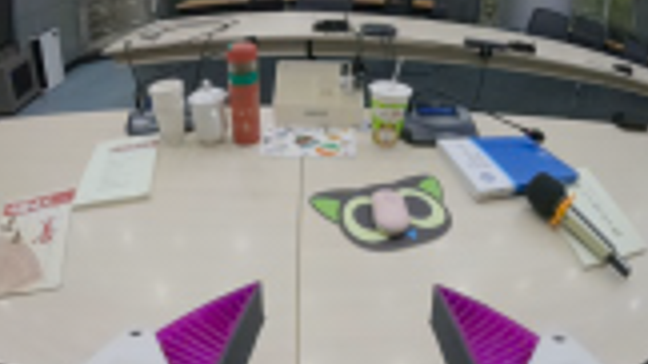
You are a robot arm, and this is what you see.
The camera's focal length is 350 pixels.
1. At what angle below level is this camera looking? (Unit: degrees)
around 36 degrees
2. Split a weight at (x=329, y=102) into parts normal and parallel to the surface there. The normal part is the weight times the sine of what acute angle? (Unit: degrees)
around 61 degrees
